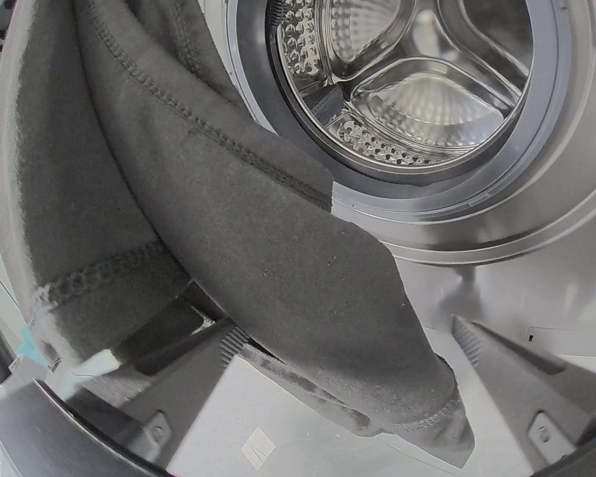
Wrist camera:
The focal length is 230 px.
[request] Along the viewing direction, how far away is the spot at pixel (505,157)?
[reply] 113mm
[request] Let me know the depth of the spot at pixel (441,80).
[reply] 305mm
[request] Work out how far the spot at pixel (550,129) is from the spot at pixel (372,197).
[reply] 188mm
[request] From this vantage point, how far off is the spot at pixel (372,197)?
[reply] 251mm
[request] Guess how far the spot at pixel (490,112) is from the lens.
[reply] 281mm
